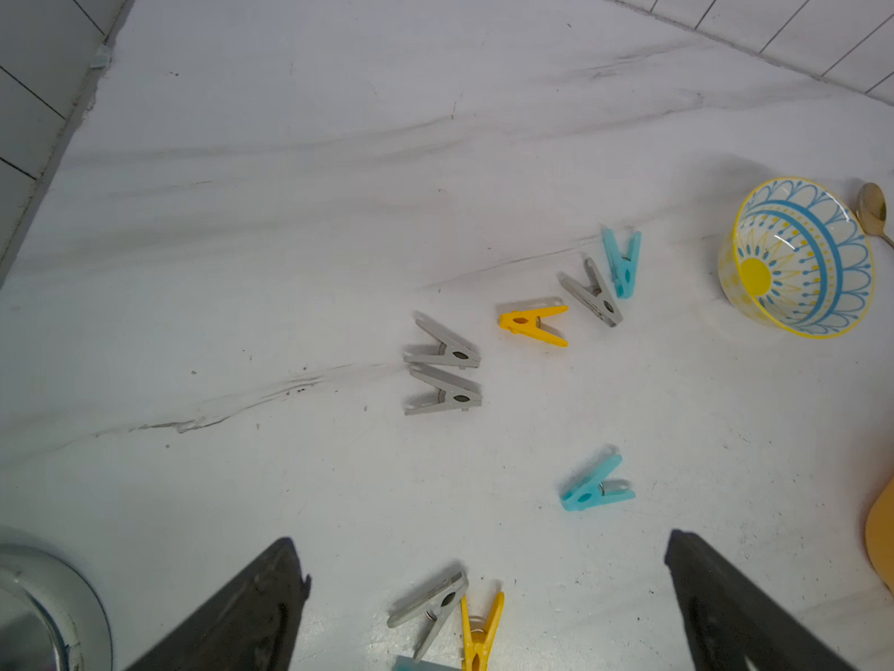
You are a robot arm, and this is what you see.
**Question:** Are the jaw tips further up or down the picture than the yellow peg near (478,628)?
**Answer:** up

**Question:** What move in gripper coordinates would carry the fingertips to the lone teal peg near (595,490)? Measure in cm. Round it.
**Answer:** right: 9 cm, then down: 13 cm, then forward: 14 cm

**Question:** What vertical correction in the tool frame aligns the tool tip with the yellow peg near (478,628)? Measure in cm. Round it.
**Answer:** down: 20 cm

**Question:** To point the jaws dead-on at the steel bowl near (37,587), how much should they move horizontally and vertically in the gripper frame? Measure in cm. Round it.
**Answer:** left: 24 cm, then down: 12 cm

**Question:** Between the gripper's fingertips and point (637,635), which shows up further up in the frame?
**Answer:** the gripper's fingertips

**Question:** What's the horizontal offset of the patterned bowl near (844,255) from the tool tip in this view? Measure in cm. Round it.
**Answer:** right: 30 cm

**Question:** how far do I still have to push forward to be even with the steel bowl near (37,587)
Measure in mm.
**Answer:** 66 mm

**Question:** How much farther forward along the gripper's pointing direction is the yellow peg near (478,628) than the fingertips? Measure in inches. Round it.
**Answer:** 3 in

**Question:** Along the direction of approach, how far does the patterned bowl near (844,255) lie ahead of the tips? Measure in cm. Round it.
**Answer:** 24 cm

